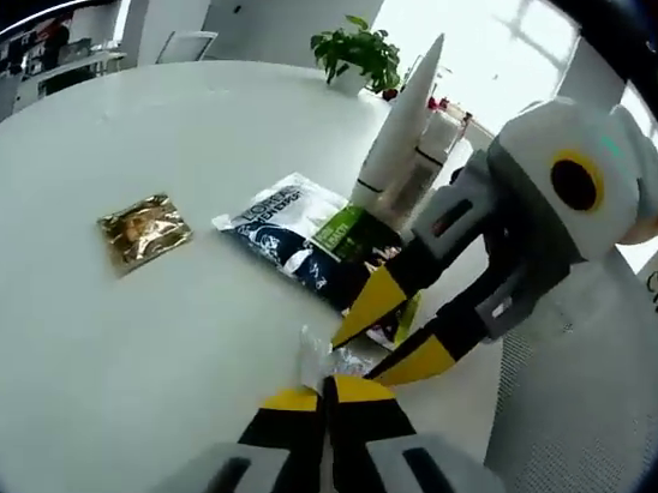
Tell me which of the gold sachet seen at (143,229) and the green packet seen at (347,234) is more distant from the lens. Answer: the green packet
How far do you reckon the surface at (245,102) is from the green packet seen at (347,234)? Answer: 36.4 centimetres
What is the true 3D distance from the dark blue-and-white pouch seen at (281,223) to the white tube seen at (399,127)? Answer: 12.0 centimetres
Compare the depth of the surface at (245,102) and the white tube seen at (399,127). Which is farther? Answer: the surface at (245,102)
Which has the larger depth value, the dark blue-and-white pouch seen at (281,223) or the surface at (446,97)? Answer: the surface at (446,97)
Which is at less depth: the surface at (342,60) or the surface at (216,194)? Answer: the surface at (216,194)
Is the surface at (348,136) less than 91 centimetres away from where the picture was taken? Write 1 for yes and 0 for no. Answer: 1
